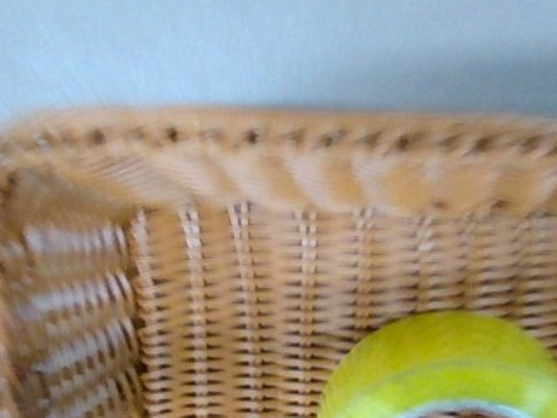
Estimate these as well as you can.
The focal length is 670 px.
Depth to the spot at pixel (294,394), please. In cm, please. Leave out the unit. 28.4
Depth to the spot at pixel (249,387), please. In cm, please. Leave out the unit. 28.6
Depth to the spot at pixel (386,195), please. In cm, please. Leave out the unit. 24.5
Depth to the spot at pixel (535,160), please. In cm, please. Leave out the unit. 20.0
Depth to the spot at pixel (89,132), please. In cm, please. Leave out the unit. 21.9
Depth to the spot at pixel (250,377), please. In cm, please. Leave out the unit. 28.5
